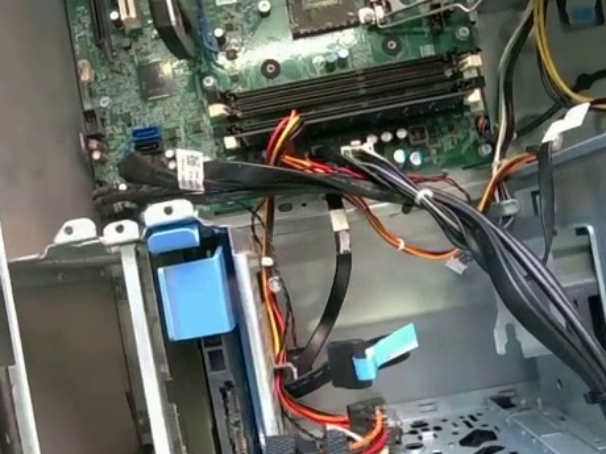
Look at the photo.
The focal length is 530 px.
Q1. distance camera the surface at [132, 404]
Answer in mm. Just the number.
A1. 318

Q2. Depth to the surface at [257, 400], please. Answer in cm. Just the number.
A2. 18.7

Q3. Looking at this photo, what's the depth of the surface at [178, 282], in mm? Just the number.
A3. 178

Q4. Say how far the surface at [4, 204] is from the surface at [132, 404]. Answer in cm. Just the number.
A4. 16.0

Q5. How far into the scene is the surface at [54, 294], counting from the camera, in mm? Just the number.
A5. 247

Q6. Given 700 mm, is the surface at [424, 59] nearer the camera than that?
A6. Yes

